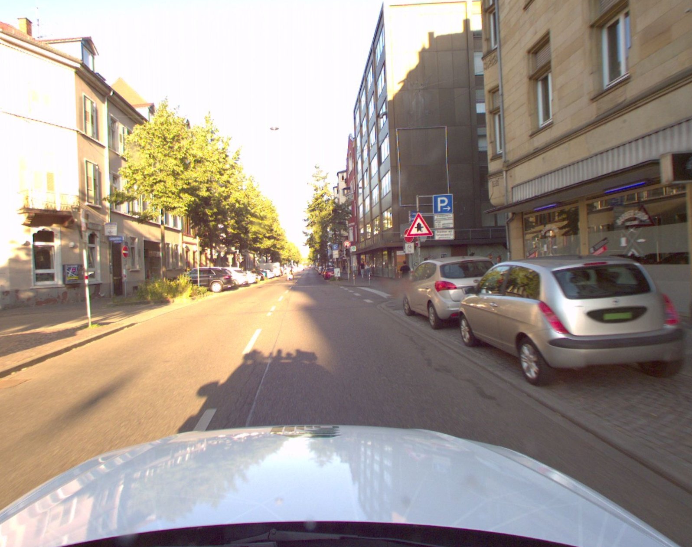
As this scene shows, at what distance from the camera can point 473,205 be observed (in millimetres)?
35836

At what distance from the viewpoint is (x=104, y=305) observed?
18.7 m

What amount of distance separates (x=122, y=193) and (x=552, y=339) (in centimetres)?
2346

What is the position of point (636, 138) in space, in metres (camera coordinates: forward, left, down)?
(9.50, -6.00, -2.80)

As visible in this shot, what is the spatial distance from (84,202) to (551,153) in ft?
74.9

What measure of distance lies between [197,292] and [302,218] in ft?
84.9

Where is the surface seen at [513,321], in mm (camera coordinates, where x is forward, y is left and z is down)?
(5779, -2141, 607)

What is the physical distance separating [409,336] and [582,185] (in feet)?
16.7

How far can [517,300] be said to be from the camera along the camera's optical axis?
576cm

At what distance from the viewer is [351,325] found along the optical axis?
10.8 meters

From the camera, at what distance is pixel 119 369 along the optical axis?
20.6 feet

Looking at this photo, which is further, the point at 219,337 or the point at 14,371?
the point at 219,337

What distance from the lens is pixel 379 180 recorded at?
41.1 metres

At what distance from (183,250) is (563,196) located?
36770 mm

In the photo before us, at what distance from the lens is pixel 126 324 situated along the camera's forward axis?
11.2m

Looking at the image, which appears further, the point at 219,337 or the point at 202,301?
the point at 202,301

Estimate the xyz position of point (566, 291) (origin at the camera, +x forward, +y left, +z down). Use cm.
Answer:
(518, -250, 20)

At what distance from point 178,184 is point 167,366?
1725cm

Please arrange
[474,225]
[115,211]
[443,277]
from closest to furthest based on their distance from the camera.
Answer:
1. [443,277]
2. [115,211]
3. [474,225]

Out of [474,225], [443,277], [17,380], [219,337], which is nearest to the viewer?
[17,380]

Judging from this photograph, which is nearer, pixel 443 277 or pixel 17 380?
pixel 17 380

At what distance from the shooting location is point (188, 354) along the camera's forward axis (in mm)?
7320

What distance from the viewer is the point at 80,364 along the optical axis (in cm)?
665
